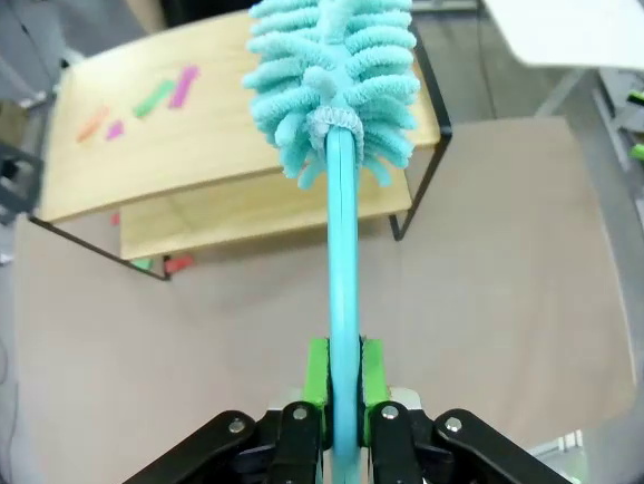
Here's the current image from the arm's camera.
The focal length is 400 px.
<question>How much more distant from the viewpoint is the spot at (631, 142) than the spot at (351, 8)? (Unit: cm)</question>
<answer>Approximately 145.6 cm.</answer>
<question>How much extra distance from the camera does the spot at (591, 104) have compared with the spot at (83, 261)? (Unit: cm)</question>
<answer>By about 98.5 cm.</answer>
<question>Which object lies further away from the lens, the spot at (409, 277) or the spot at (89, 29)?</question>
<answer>the spot at (89, 29)</answer>
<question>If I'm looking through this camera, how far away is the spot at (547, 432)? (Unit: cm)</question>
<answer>About 56.1 cm from the camera.</answer>
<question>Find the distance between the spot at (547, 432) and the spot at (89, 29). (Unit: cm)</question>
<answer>281.9 cm</answer>
